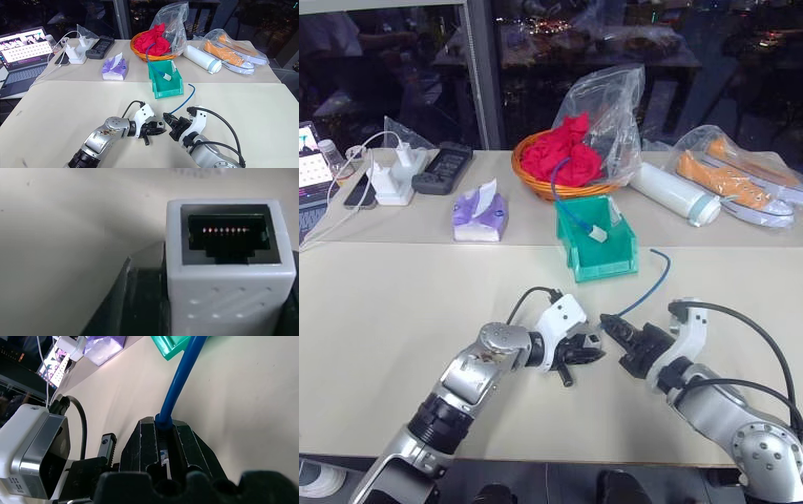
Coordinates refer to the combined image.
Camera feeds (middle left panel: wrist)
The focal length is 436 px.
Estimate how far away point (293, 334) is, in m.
0.071
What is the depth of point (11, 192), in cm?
11.3
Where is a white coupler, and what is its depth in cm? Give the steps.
Location: (224, 293)
Endpoints: (167, 287), (293, 282)
Apparent span = √((293 - 167)² + (287 - 282)²) = 126 px
True span ≈ 2.1 cm
Depth = focal length · true span / apparent span = 436 · 2.1 / 126 = 7.3 cm
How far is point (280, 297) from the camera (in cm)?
7.4
